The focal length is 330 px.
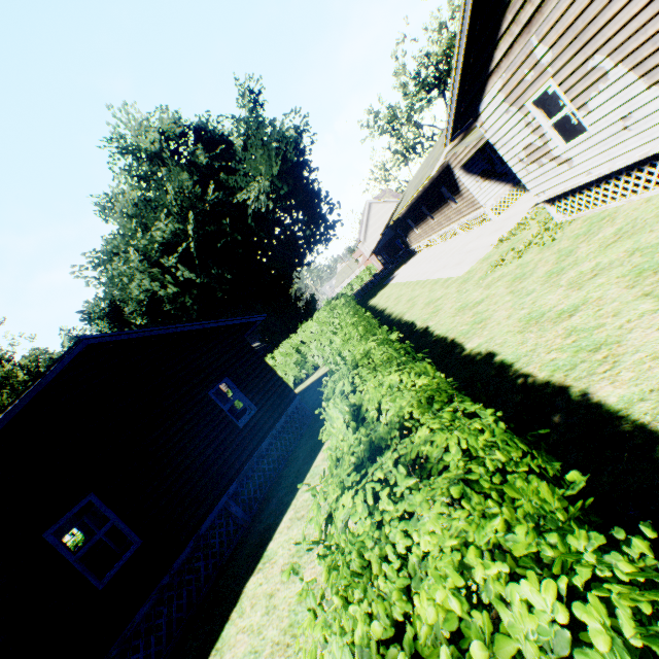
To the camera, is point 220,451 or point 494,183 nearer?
point 220,451

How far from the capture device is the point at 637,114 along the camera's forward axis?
21.6ft

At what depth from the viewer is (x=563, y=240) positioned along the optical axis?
9305mm

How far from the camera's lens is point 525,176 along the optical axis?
1039cm

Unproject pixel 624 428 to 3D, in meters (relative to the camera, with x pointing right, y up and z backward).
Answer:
(3.27, -1.10, -3.65)

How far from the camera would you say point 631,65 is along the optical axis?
20.0 feet

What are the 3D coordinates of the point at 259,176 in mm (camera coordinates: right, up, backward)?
(-5804, 12769, -27516)

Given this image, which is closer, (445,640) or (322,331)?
(445,640)

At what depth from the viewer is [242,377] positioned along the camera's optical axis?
1212cm

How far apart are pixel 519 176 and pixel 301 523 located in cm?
1188

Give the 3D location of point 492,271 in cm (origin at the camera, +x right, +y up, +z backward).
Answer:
(577, 206, -1165)

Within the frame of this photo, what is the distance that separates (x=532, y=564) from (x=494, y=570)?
17 centimetres

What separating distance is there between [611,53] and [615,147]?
6.60 ft

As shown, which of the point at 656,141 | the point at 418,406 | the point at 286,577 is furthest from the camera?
the point at 656,141

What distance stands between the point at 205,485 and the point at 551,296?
389 inches

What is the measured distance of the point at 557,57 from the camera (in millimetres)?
7035

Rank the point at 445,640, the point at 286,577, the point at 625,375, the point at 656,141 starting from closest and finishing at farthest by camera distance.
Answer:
the point at 445,640 < the point at 286,577 < the point at 625,375 < the point at 656,141

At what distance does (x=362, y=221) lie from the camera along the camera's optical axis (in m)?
59.3

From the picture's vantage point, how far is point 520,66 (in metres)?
7.87

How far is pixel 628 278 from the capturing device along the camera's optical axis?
18.9ft

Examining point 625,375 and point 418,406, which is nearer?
point 418,406

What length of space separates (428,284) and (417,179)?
1237 centimetres

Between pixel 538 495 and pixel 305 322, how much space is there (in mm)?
21161
